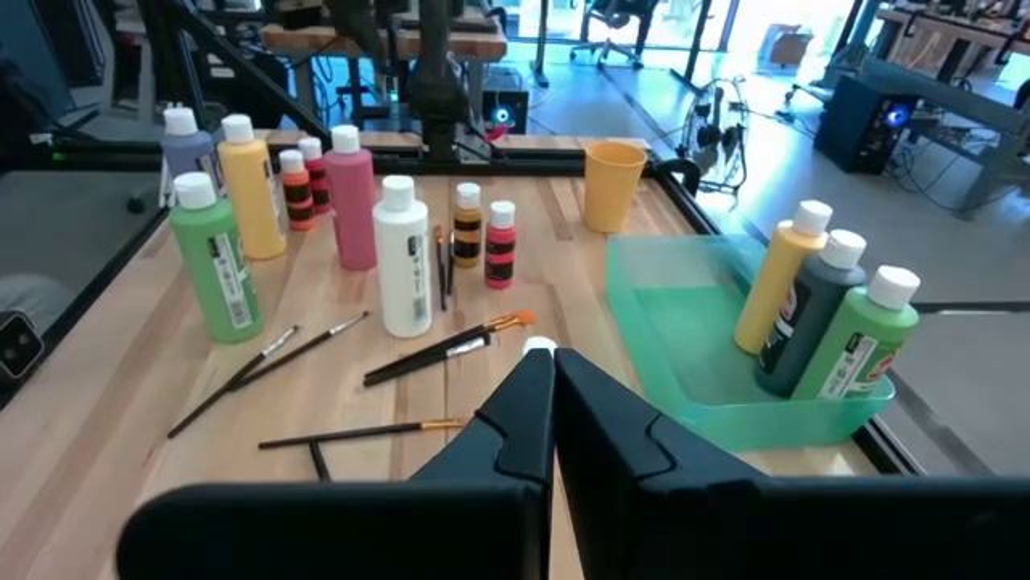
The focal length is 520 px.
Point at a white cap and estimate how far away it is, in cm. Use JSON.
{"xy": [895, 282], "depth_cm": 36.9}
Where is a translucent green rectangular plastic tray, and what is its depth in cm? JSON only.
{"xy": [681, 279], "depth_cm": 62.0}
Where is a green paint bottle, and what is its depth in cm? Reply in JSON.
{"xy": [205, 227], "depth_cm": 43.1}
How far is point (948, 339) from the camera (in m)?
1.92
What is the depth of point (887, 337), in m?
0.38
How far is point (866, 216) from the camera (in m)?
2.69
